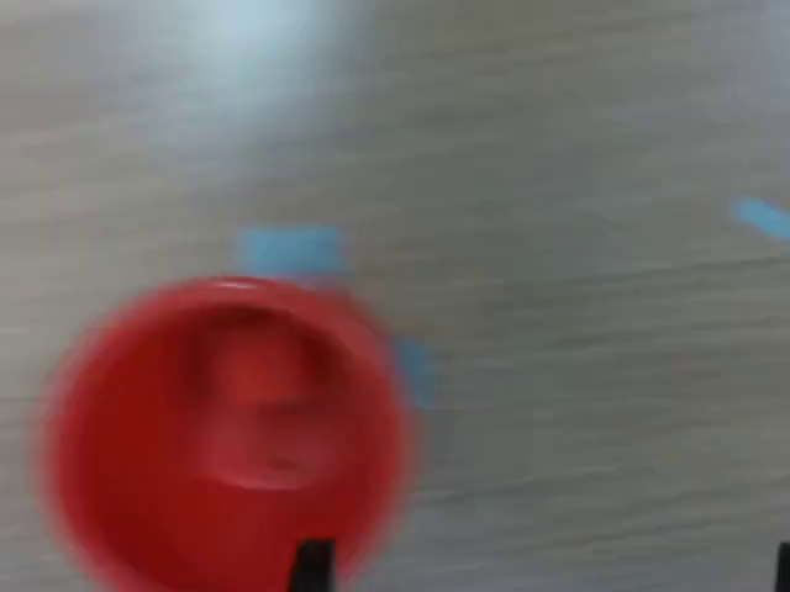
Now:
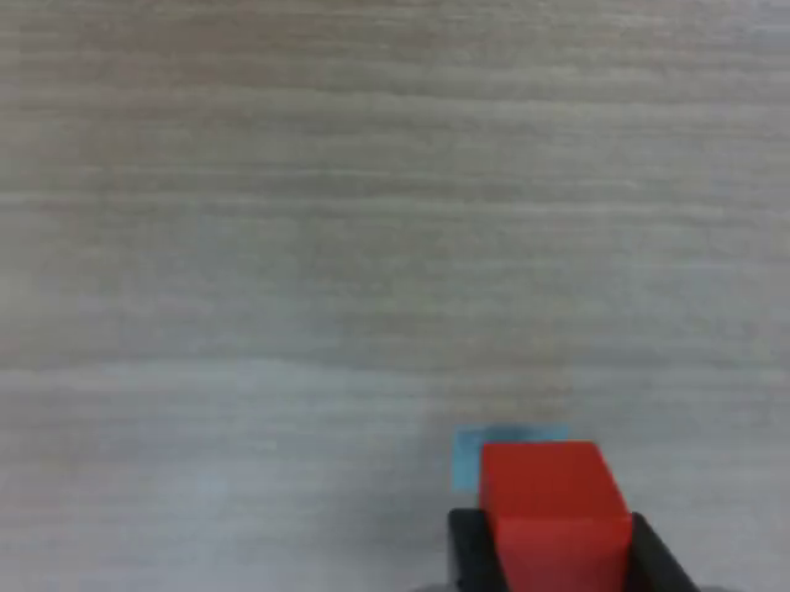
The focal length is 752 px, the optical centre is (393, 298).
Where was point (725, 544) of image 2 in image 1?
out of view
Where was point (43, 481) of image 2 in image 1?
out of view
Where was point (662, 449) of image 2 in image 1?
out of view
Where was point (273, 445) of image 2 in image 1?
out of view
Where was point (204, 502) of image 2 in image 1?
out of view
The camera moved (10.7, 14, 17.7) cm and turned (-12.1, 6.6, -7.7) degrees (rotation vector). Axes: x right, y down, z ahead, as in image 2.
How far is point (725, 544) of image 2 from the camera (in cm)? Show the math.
Match in image 1: out of view, so can't triangulate
Estimated depth ≈ 19.9 cm
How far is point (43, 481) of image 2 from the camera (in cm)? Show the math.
Match in image 1: out of view, so can't triangulate
Estimated depth ≈ 18.4 cm
